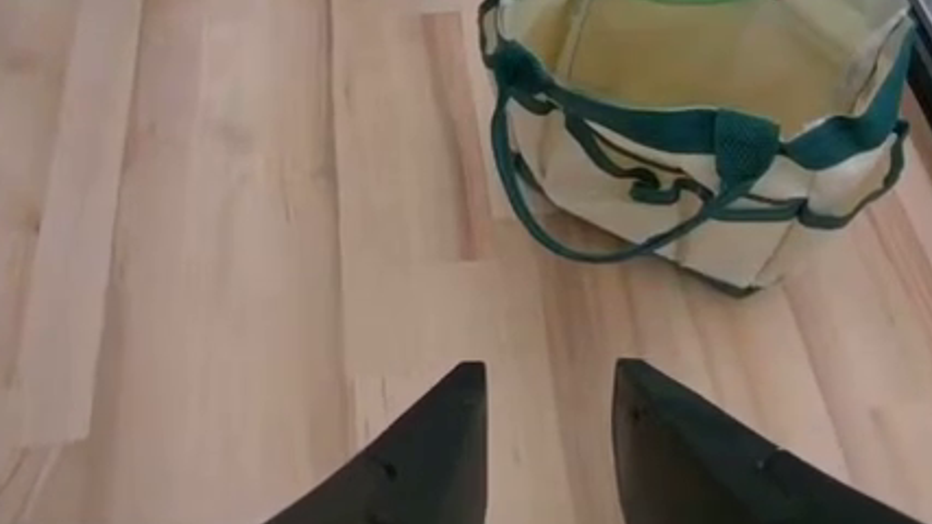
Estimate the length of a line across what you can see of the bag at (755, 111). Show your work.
Actual span: about 16.8 cm
Edges: (498, 97), (899, 119)
Span in the image = sqrt((899 - 498)^2 + (119 - 97)^2) = 402 px
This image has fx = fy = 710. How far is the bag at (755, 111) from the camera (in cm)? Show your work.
Distance = focal length * actual span / span in the image = 710 * 16.8 / 402 = 29.7 cm
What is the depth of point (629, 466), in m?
0.10
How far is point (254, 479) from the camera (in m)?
0.37
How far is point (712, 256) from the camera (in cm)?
37.1
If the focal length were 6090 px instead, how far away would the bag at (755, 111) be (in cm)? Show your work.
Distance = focal length * actual span / span in the image = 6090 * 16.8 / 402 = 254.5 cm
